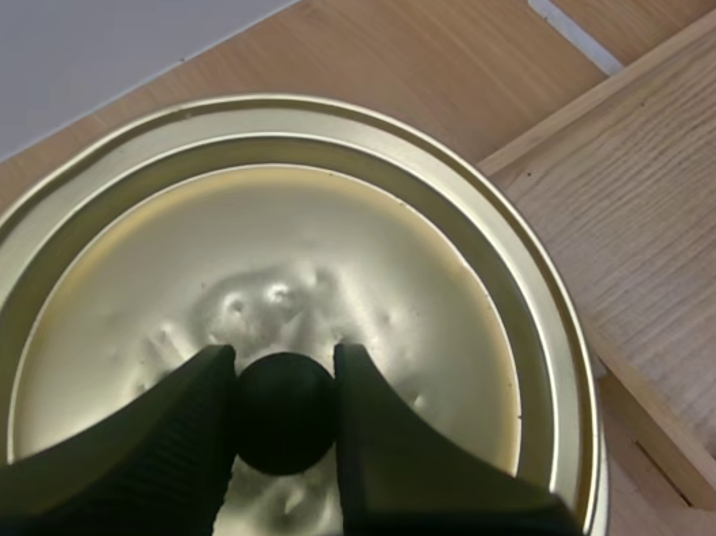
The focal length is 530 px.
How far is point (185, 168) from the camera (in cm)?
14.7
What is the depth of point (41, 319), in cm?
13.8
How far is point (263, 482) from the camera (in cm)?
13.0
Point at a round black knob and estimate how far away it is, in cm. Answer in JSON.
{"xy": [285, 392], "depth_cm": 11.5}
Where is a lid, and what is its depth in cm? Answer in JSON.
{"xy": [264, 225], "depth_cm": 14.9}
